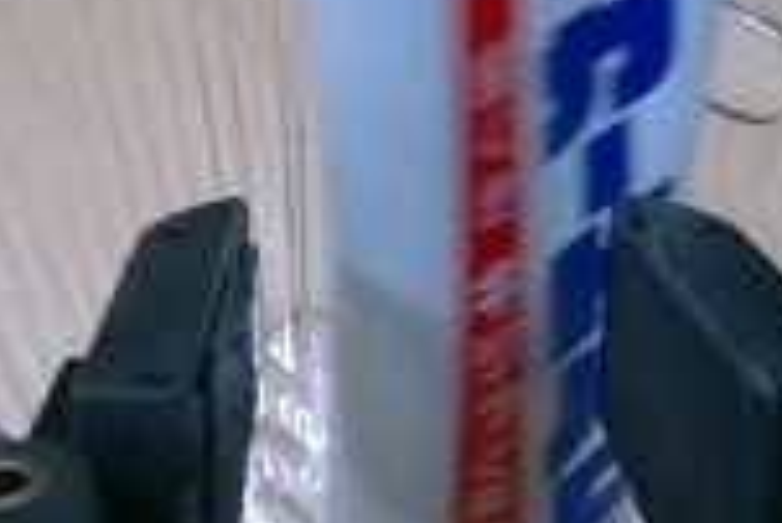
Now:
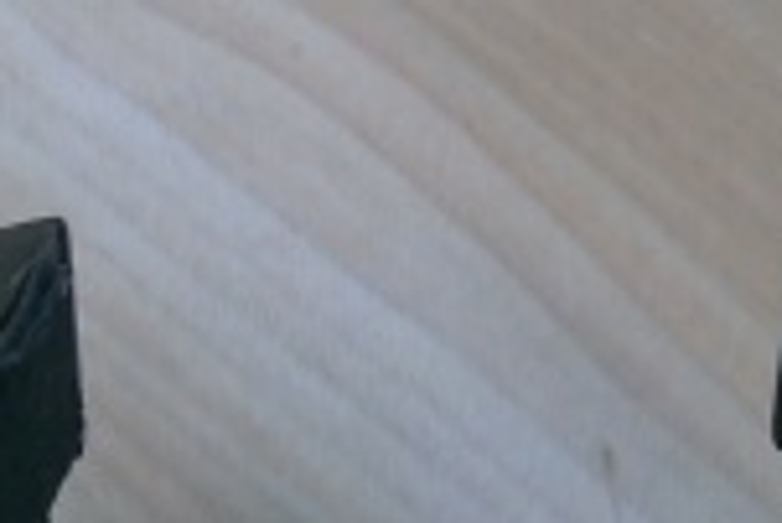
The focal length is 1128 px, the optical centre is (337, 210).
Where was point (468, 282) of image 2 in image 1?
out of view
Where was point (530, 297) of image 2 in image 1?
out of view
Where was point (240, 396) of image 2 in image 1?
out of view
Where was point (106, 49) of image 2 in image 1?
out of view
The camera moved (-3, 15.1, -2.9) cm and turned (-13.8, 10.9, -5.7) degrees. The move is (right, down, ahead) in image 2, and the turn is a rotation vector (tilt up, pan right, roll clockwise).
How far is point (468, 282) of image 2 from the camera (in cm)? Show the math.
Same point in image 1: out of view, so can't triangulate
Estimated depth ≈ 16.7 cm
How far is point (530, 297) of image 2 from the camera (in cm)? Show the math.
Same point in image 1: out of view, so can't triangulate
Estimated depth ≈ 16.8 cm
